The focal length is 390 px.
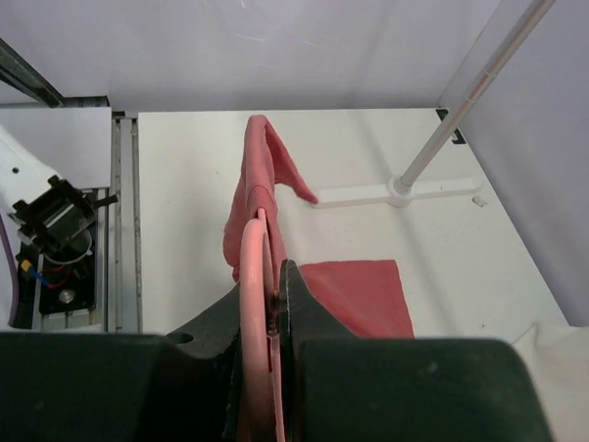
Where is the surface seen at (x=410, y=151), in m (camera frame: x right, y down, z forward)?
(0.245, -0.148, 0.815)

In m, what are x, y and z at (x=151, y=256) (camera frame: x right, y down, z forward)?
(-0.221, 0.055, 0.591)

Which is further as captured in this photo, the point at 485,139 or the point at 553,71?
the point at 485,139

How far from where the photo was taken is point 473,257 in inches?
27.65

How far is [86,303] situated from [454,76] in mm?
871

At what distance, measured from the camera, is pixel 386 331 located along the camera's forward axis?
585 millimetres

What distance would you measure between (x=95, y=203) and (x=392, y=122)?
24.35 inches

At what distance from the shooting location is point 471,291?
0.664 m

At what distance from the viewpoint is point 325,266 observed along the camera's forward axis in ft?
2.071

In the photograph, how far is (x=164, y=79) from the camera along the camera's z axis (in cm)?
72.4

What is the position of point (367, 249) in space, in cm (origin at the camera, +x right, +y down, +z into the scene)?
(12.6, 5.0, 66.9)

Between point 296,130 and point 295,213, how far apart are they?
0.201m

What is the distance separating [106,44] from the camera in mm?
641

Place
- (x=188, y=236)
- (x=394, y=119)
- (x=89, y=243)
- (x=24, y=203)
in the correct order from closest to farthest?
(x=24, y=203)
(x=89, y=243)
(x=188, y=236)
(x=394, y=119)

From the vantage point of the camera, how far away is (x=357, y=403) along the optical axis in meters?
0.031

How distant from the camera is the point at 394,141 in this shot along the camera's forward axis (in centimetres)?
82.3

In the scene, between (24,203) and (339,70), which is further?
(339,70)

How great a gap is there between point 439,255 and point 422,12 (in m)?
0.457

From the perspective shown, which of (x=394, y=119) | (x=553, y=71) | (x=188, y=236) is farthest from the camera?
(x=394, y=119)

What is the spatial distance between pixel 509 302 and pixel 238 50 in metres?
0.662

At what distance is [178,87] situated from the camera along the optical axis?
746mm

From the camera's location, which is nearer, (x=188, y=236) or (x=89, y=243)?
(x=89, y=243)

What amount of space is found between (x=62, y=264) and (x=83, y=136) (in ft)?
0.849
